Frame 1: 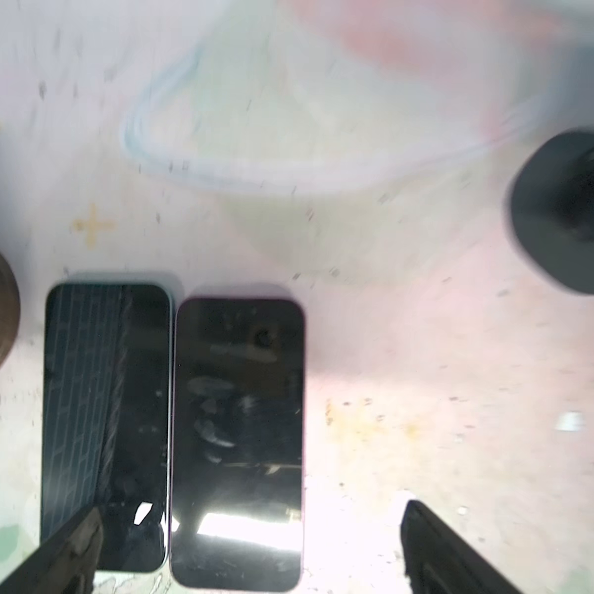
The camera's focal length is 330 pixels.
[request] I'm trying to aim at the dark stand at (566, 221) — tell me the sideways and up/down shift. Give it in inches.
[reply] Right by 7.1 inches, up by 2.1 inches.
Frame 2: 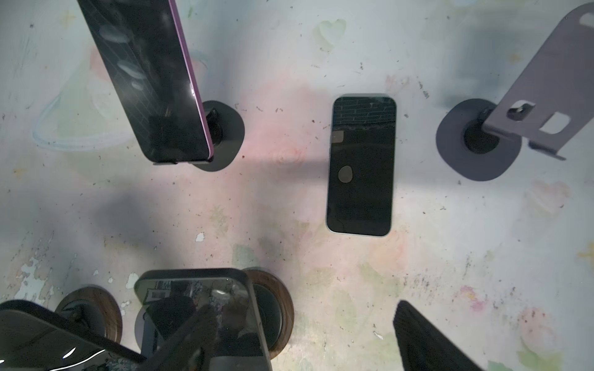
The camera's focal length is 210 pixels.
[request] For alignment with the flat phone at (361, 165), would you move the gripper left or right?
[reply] Right.
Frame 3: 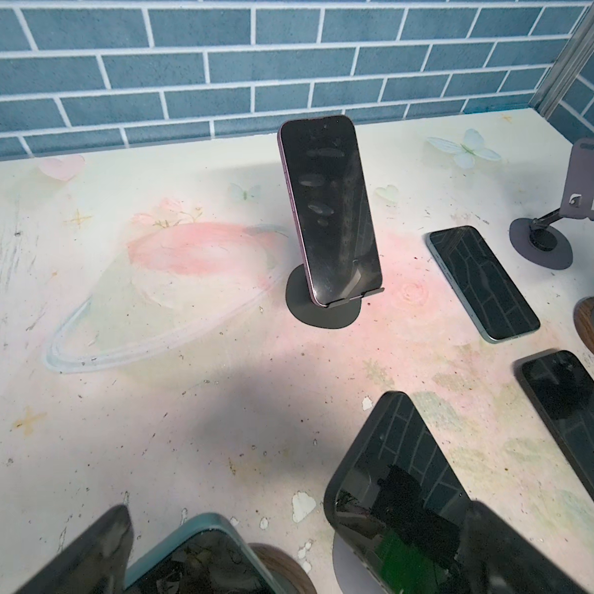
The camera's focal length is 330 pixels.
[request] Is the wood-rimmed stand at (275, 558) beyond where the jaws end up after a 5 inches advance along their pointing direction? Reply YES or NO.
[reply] NO.
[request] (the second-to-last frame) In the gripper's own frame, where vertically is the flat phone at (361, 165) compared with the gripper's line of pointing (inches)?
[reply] Up by 0.3 inches.
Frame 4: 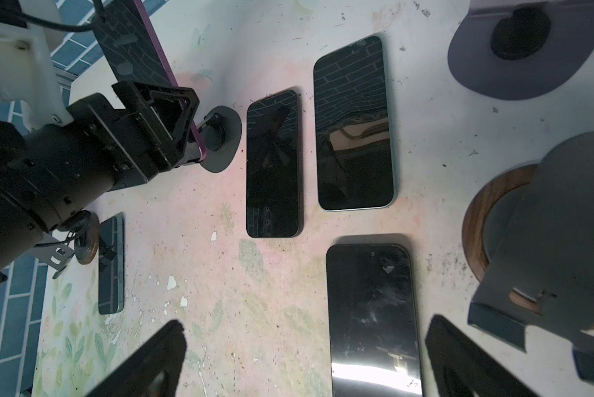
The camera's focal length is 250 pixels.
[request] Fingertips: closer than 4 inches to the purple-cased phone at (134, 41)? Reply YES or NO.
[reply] NO.
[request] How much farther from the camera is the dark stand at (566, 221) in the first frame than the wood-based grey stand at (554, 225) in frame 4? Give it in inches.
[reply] 3.2 inches.
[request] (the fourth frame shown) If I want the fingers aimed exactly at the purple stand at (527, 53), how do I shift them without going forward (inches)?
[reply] Right by 6.3 inches, up by 3.5 inches.
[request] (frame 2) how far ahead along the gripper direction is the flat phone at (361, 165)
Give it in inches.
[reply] 6.3 inches.
